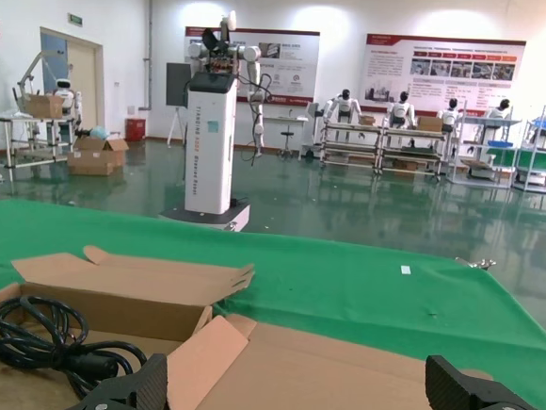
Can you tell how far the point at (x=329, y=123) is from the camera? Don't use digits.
twenty feet
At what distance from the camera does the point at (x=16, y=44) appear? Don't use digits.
sixteen feet
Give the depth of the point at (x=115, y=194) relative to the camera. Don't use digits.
thirteen feet
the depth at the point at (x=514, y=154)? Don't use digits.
seventeen feet
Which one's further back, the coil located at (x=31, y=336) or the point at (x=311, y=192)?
the point at (x=311, y=192)
